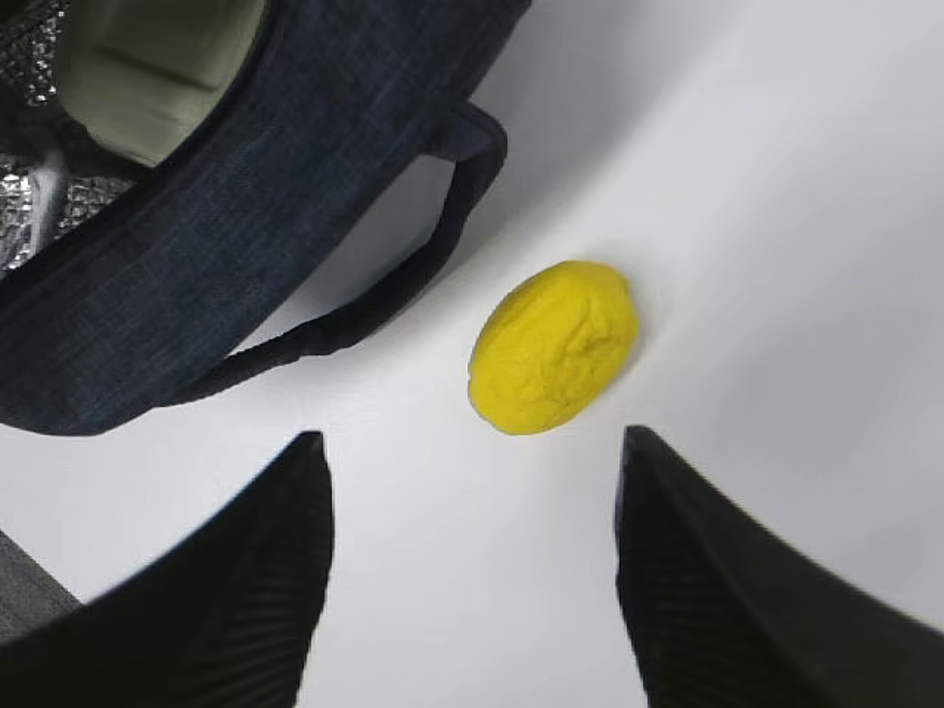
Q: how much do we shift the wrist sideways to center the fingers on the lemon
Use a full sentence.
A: Taken left-right from the claw, the lemon is located 30 mm right.
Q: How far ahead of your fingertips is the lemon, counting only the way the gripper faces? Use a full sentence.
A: In the pointing direction, the distance still to close between the jaws and the lemon is 109 mm.
